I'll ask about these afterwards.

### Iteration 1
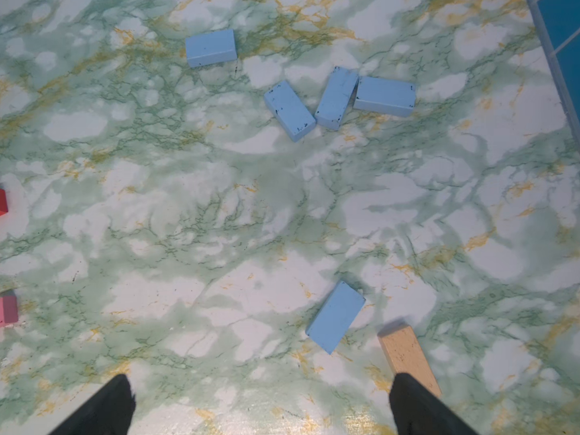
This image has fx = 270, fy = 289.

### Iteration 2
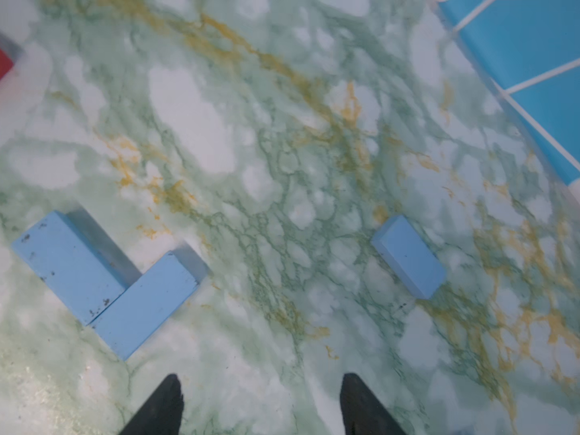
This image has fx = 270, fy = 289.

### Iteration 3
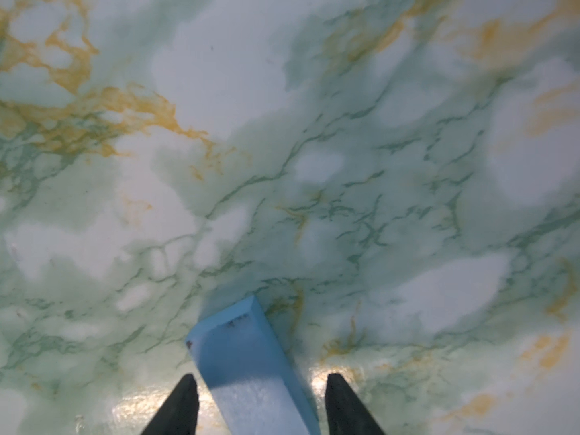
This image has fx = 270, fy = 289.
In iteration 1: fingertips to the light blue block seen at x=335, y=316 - 18.1 cm
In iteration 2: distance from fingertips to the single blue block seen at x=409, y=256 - 17.4 cm
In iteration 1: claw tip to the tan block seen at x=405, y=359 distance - 21.1 cm
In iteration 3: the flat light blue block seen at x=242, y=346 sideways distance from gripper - left: 0.5 cm
